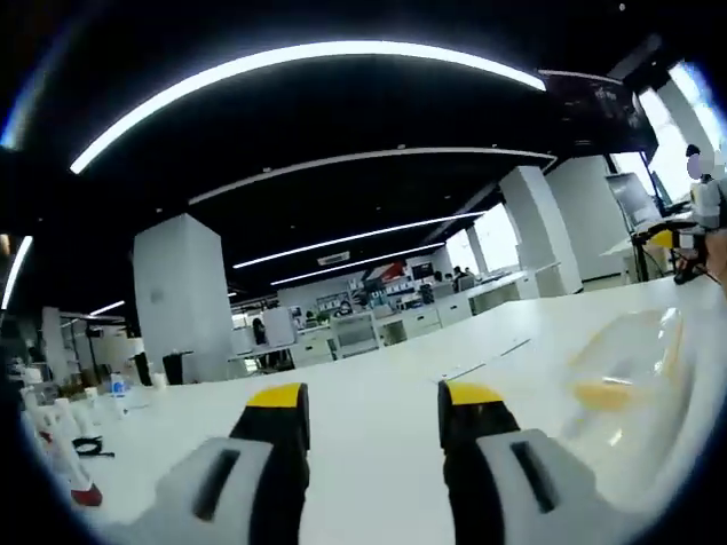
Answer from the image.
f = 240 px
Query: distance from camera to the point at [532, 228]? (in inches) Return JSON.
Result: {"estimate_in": 138.5}
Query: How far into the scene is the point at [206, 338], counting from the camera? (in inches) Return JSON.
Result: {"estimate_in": 92.6}
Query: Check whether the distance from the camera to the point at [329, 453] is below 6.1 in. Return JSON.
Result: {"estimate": false}
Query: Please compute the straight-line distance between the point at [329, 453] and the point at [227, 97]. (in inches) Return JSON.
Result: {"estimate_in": 91.0}
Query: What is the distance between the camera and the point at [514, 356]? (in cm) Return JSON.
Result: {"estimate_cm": 44.9}
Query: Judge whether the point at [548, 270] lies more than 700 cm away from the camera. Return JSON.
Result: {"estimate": false}
